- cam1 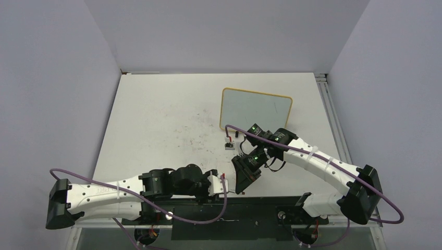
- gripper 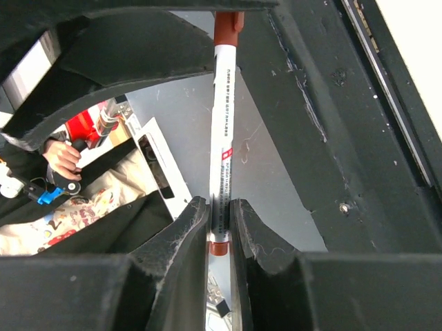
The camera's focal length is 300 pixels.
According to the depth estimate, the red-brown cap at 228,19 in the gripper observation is 0.130 meters from the camera.
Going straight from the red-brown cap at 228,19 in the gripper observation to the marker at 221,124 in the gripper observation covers 0.046 meters.
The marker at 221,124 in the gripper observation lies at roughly 0.139 meters from the camera.
